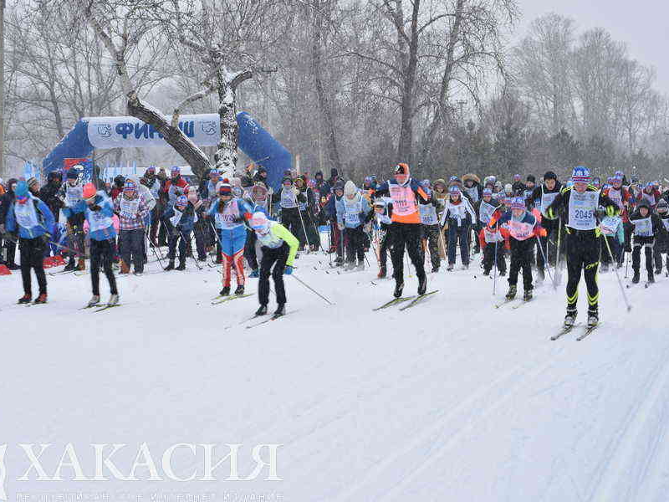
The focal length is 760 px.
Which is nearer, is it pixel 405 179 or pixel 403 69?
pixel 405 179

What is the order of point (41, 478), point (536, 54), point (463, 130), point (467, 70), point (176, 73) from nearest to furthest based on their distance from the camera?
point (41, 478) → point (467, 70) → point (463, 130) → point (176, 73) → point (536, 54)

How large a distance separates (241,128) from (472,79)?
7.79m

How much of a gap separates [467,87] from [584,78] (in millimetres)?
43649

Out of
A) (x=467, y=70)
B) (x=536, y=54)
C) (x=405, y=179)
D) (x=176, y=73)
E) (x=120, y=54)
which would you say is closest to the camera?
(x=405, y=179)

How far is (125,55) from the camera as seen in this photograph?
62.1 feet

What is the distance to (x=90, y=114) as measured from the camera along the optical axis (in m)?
42.9

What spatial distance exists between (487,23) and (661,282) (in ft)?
41.0

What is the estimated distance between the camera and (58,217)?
16491 mm

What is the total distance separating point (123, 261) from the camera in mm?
15200

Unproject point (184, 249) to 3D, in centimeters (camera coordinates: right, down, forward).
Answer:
(-309, -3, 1565)

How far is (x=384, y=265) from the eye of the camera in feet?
45.3

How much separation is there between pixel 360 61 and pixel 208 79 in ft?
21.8

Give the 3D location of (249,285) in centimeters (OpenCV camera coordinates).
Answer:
(-146, 60, 1313)

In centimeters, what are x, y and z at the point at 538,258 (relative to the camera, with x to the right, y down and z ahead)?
(340, 12, 1273)

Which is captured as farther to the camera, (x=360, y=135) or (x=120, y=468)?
(x=360, y=135)

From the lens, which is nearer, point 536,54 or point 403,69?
point 403,69

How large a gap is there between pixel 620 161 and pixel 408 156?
28644mm

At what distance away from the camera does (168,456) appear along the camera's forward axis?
5.00 m

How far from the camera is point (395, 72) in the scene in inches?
978

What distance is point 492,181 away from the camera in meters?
16.2

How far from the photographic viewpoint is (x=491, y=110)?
36844 millimetres

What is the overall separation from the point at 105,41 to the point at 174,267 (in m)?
6.24
